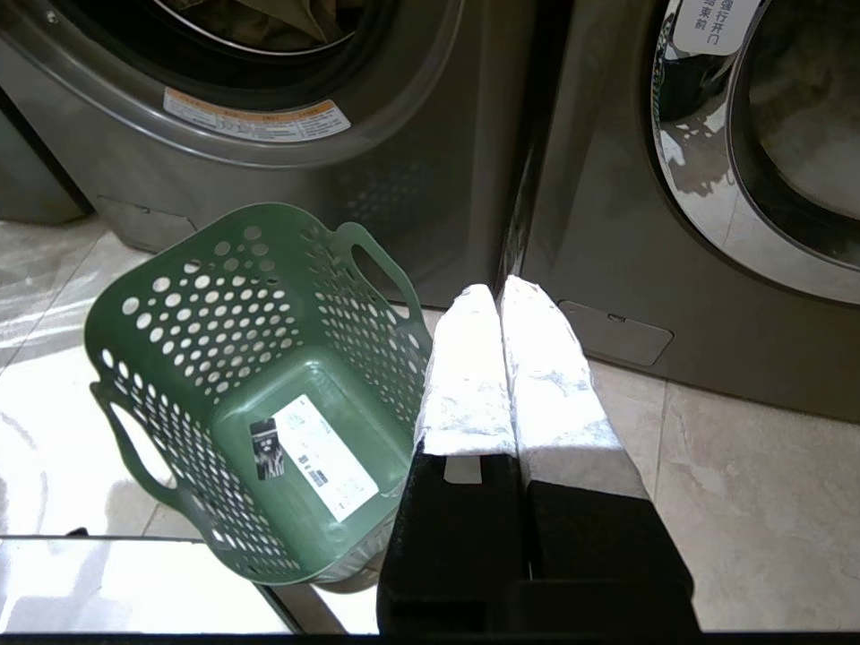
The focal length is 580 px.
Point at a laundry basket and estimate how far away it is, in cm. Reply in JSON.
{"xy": [252, 394], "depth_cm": 88.8}
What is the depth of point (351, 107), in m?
0.679
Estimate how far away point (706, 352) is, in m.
0.812
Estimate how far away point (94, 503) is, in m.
0.811
